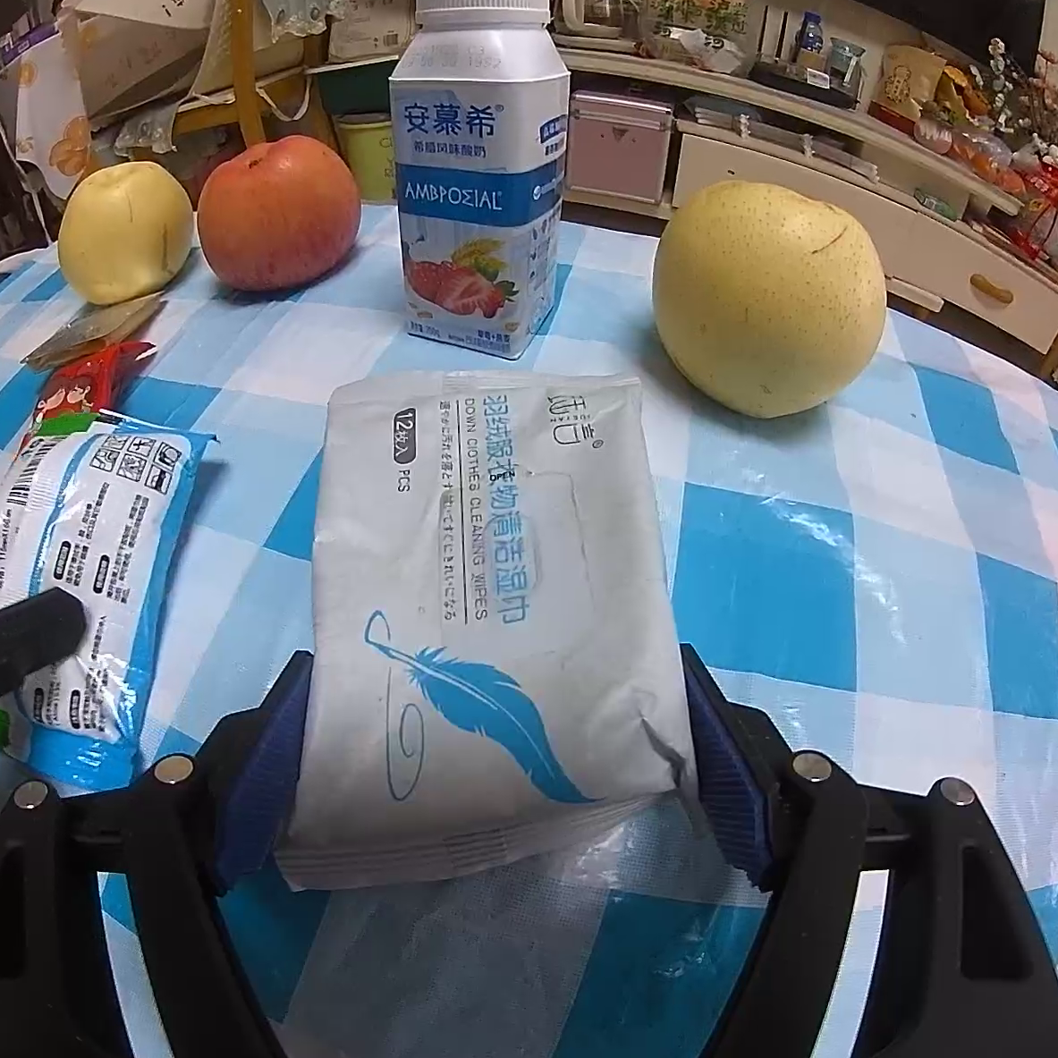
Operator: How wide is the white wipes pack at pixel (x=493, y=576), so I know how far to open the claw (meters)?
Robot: 0.075
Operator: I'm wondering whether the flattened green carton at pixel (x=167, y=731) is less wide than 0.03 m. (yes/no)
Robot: Not in view
